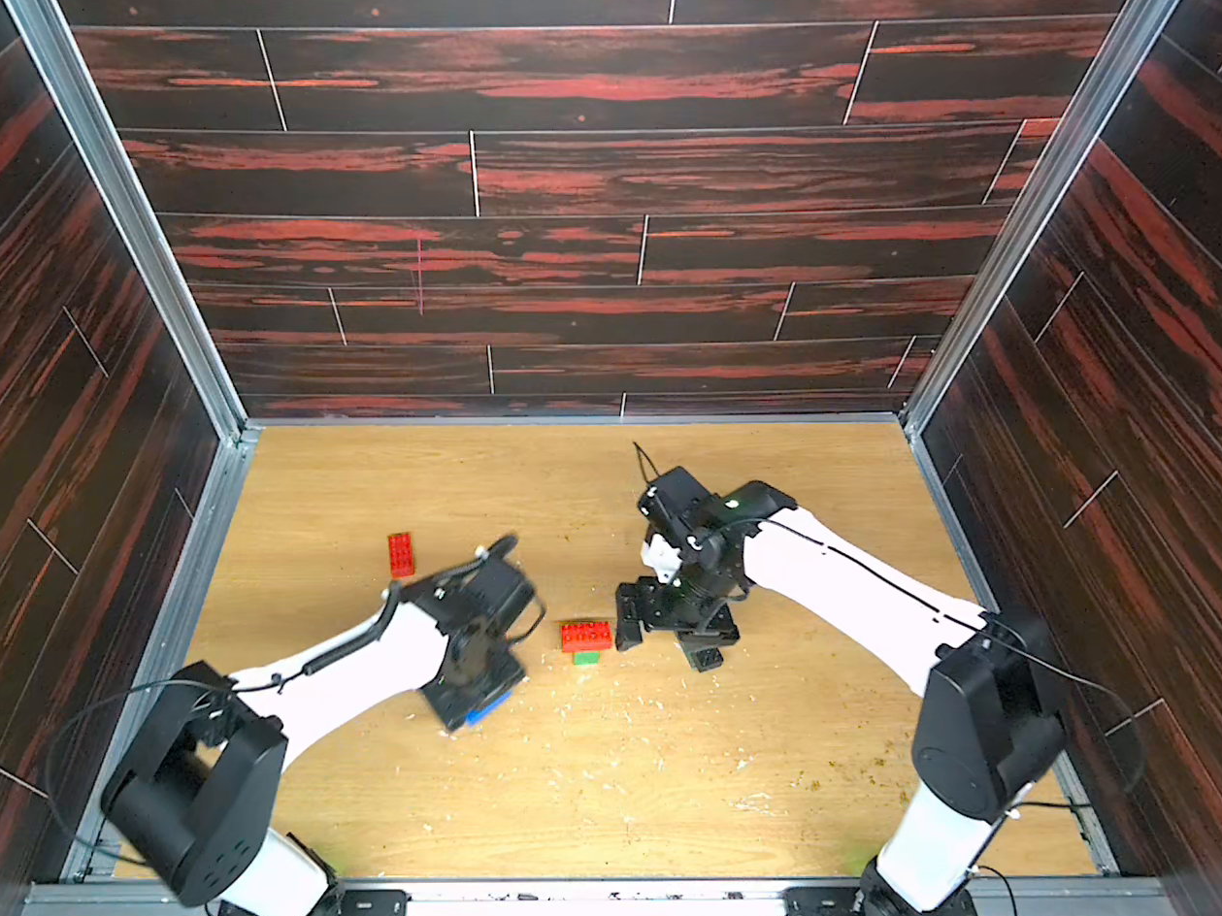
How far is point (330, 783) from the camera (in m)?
0.860
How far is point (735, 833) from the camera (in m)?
0.817
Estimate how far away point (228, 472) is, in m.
1.208
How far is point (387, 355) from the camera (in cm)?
113.9
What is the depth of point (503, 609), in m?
0.715
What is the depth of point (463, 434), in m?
1.214
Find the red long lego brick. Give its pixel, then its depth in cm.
(583, 636), 90.6 cm
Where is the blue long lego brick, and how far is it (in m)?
(475, 716), 0.851 m
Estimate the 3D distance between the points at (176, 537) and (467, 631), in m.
0.691
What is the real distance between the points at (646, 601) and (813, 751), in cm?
32.4
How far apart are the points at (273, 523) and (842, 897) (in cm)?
89.3
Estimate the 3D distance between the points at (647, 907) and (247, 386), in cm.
98.0
